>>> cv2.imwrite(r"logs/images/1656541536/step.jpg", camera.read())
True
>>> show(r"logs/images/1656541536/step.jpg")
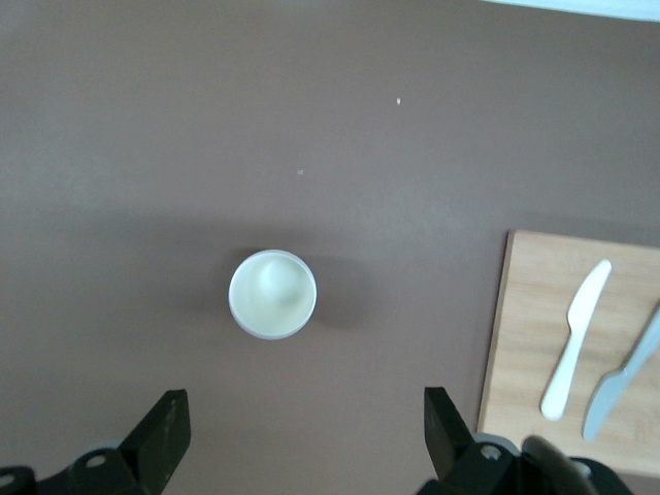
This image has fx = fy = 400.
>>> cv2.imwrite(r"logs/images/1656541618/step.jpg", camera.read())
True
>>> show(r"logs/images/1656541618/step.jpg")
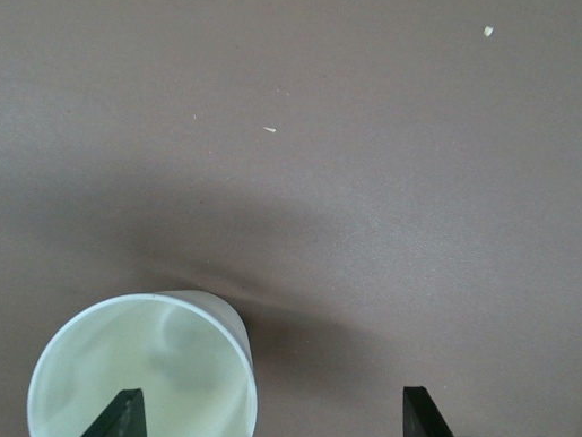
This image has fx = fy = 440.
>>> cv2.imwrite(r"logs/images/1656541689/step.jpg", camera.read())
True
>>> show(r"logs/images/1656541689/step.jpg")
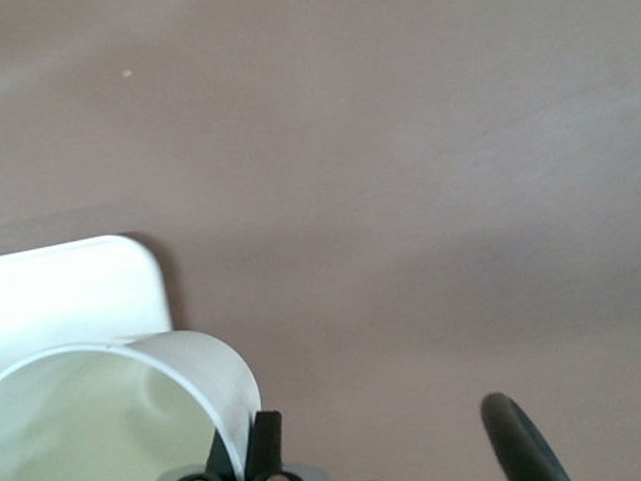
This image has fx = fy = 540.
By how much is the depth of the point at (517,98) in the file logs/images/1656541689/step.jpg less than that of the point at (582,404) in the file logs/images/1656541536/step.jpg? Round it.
7 centimetres
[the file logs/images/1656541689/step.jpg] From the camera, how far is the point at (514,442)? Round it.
~14 centimetres
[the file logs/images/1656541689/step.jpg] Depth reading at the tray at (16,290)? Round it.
~36 centimetres
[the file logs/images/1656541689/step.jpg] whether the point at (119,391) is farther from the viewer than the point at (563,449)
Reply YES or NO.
NO
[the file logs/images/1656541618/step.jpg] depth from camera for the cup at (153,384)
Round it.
~22 centimetres
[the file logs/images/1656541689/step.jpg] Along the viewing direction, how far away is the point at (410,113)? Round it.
~35 centimetres
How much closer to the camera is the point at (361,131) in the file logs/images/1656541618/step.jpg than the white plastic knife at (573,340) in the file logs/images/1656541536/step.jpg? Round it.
18 centimetres
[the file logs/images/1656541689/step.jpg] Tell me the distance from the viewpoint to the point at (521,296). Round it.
~35 centimetres
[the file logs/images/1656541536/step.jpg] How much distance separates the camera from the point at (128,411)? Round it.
~43 centimetres
